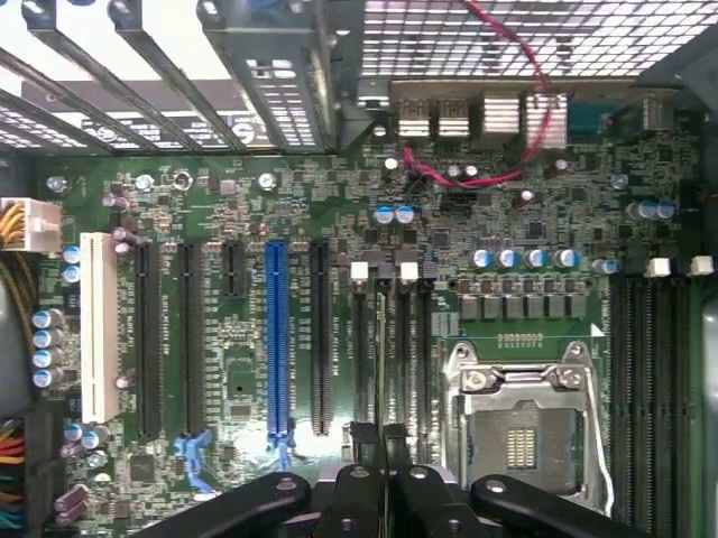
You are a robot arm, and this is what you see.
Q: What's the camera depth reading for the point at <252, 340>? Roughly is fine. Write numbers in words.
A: twenty-one centimetres
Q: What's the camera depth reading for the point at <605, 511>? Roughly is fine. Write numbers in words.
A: twenty-one centimetres
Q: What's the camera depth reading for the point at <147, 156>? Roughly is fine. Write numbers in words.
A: twenty-one centimetres
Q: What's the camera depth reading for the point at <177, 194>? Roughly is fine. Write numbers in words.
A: twenty-one centimetres
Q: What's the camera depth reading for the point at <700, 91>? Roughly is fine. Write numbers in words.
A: sixteen centimetres
